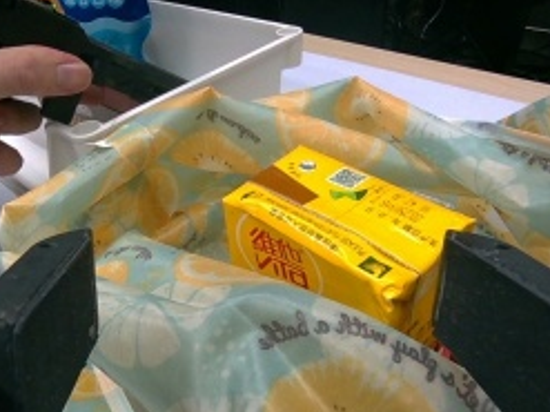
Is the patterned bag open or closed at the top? The patterned bag is open at the top.
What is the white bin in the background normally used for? It is normally used for holding and storing things.
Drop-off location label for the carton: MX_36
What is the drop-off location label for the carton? The drop-off location label for the carton is MX_36.
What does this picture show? A yellow drink carton sits between two dark gripper fingers at an open bag with a fruit pattern, with a white bin and part of a person's hand behind it.
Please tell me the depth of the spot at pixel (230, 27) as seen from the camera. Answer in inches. 16 inches.
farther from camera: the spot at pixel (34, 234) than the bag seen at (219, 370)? Yes.
